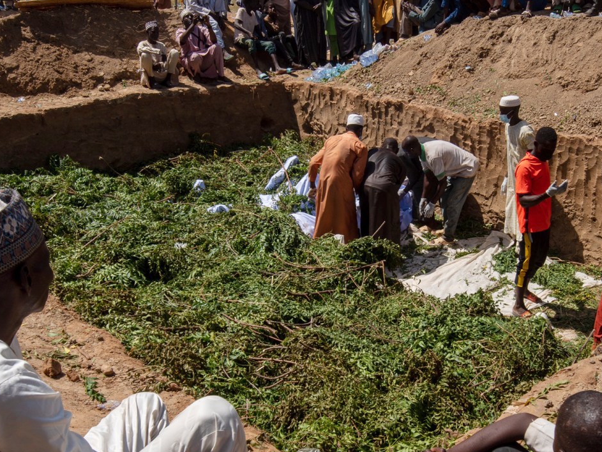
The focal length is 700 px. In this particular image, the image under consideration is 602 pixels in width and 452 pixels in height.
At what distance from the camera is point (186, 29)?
44.1 ft

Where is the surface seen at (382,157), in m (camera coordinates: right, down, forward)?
(0.98, -0.81, 8.48)

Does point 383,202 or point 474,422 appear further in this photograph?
point 383,202

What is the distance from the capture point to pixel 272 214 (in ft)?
29.3

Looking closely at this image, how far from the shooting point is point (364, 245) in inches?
299

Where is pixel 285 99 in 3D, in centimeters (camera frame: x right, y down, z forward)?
(-26, -232, 1344)

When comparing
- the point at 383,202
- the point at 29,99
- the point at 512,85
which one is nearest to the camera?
the point at 383,202

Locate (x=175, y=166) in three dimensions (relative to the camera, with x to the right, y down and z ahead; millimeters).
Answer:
(-1965, -924, 11619)

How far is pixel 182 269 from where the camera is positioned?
7480mm

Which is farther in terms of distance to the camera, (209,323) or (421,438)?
(209,323)

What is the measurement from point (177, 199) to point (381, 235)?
3.42m

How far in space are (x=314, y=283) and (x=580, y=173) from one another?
3.75 m

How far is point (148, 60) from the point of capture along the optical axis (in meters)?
12.7

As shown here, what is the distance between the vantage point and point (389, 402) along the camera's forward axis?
16.2 ft

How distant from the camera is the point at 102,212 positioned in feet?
29.8

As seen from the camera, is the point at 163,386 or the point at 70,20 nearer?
the point at 163,386

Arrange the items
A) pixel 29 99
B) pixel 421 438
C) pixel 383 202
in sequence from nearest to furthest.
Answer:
pixel 421 438 → pixel 383 202 → pixel 29 99

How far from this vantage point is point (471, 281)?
7.91 metres

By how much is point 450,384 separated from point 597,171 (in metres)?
4.26

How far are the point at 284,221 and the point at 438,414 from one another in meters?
4.20

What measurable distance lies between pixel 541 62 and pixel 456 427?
7.07 m

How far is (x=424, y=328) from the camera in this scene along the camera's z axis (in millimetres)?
6083

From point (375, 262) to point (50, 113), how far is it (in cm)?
648
